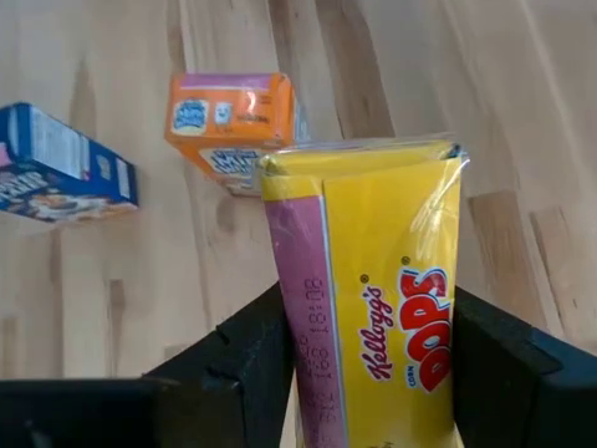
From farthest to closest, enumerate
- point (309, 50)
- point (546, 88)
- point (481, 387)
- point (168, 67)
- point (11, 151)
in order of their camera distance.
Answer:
point (168, 67) > point (309, 50) > point (546, 88) > point (11, 151) > point (481, 387)

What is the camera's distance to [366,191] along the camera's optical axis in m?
0.076

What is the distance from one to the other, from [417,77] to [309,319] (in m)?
0.321

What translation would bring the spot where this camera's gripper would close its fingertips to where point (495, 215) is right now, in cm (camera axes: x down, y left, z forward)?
(-2.5, -13.7, 20.0)

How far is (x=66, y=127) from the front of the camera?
0.293 meters

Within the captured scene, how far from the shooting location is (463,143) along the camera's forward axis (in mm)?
326

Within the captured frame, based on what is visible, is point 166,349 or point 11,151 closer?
point 11,151

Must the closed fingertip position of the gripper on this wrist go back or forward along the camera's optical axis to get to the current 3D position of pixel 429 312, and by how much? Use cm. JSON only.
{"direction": "back", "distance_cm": 3.0}

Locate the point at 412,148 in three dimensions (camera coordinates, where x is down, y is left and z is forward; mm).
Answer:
(-15, -23, 79)

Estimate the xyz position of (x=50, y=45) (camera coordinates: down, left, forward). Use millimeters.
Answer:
(-183, 253, 430)

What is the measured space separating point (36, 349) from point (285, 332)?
36.2cm

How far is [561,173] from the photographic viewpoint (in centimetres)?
30.5

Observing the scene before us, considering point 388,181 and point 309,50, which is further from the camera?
point 309,50

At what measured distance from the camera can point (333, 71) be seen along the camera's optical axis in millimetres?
363

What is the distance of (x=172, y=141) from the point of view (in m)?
0.242

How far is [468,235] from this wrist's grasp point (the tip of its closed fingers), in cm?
23.2

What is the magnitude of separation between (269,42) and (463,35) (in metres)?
0.177

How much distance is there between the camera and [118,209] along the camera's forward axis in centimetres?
35.9

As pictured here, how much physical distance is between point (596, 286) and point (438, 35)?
0.806ft

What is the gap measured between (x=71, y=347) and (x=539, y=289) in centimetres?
38.3

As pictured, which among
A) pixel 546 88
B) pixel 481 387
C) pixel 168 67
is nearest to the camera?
pixel 481 387

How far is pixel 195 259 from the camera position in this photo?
350 mm

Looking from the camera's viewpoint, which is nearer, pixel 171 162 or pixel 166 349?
pixel 166 349

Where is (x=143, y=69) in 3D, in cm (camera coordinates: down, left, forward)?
(-15.0, 14.9, 40.2)

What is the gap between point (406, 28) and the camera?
1.175 feet

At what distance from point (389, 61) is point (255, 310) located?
1.072ft

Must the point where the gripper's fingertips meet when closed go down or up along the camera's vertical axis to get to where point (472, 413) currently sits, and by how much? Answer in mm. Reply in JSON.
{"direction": "down", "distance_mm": 18}
